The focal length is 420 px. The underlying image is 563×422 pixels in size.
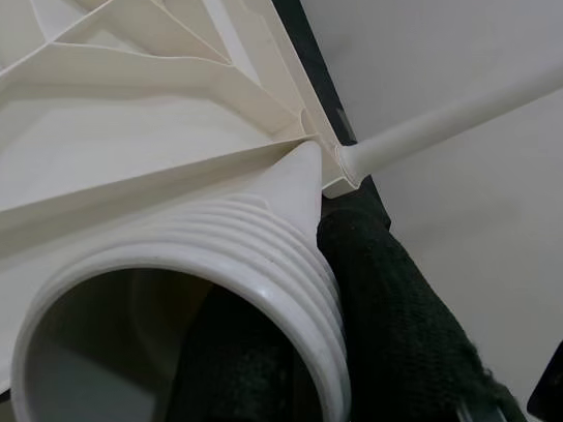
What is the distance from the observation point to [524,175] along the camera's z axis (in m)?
0.577

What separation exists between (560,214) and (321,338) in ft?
2.048

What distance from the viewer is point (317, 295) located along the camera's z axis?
65 mm

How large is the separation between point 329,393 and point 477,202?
0.610 meters

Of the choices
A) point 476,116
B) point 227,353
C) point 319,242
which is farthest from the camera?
point 476,116

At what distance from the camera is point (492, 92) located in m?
0.395

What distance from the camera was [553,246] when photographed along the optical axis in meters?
0.573

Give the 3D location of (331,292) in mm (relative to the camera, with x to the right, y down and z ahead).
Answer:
(8, 13, 69)

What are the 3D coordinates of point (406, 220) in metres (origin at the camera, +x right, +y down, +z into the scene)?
(0.189, 0.015, 0.644)

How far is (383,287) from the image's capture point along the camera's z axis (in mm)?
63

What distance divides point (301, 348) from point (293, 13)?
68.9 centimetres

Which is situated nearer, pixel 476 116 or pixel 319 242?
pixel 319 242

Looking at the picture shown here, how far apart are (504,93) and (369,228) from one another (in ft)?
1.260

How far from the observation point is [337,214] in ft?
0.287

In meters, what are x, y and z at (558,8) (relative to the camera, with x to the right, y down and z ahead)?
(0.360, -0.263, 0.542)

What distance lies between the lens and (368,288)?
0.064m

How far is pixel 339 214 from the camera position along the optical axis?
87 millimetres

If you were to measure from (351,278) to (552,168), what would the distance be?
61.0 centimetres

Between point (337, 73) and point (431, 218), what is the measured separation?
26.8cm

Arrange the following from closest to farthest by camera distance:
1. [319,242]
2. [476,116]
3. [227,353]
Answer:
[227,353] < [319,242] < [476,116]

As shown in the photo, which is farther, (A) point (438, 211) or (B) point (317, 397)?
(A) point (438, 211)

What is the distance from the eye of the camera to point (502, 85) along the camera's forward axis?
0.393m

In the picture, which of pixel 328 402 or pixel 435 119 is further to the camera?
pixel 435 119
